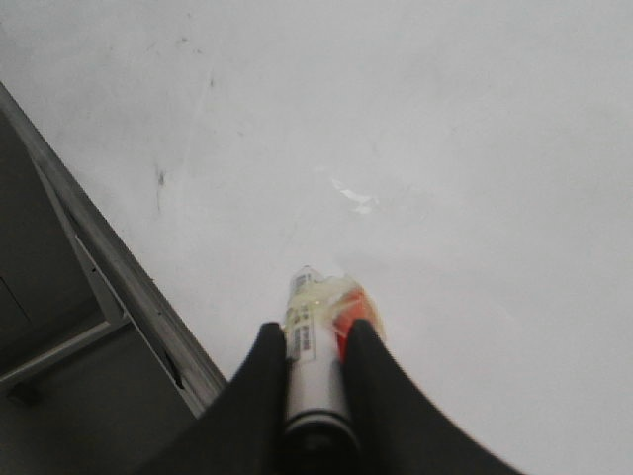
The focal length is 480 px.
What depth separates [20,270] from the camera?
101.9 cm

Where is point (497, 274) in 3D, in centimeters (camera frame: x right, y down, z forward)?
(7.3, 2.0, 20.1)

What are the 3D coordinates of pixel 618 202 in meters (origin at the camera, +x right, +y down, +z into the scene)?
(0.110, -0.009, 0.180)

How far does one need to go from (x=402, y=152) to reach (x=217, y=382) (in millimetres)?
163

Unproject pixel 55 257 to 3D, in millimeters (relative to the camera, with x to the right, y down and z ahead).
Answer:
(-568, 66, 1048)

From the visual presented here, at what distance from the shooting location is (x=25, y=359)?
1173 millimetres

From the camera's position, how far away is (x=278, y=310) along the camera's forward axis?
0.26 m

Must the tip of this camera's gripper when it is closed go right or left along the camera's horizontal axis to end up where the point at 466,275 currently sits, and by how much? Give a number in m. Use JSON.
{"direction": "right", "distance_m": 0.062}

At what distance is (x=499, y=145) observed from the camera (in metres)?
0.21

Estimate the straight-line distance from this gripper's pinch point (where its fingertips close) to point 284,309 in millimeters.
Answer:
142

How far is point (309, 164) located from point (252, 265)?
0.07m

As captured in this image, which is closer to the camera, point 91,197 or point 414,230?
point 414,230

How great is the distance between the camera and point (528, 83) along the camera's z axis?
20.5 centimetres

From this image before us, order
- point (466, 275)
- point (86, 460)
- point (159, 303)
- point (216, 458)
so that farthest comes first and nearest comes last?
1. point (86, 460)
2. point (159, 303)
3. point (466, 275)
4. point (216, 458)

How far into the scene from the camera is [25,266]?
3.344 feet

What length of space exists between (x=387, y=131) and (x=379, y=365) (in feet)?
0.56

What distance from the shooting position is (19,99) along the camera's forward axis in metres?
0.48

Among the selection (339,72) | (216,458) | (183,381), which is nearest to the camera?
(216,458)

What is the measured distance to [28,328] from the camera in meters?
1.14

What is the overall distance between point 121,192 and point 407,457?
34.2 cm

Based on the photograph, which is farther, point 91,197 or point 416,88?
point 91,197

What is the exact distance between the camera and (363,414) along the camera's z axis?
8.2cm

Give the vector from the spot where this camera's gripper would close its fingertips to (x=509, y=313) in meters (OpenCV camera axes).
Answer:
(0.075, 0.003, 0.078)

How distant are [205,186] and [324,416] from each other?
0.786 ft

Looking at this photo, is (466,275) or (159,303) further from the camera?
(159,303)

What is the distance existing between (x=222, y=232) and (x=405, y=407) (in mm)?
230

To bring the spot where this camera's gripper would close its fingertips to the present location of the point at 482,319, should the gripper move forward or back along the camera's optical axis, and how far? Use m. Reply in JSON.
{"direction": "forward", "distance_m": 0.084}
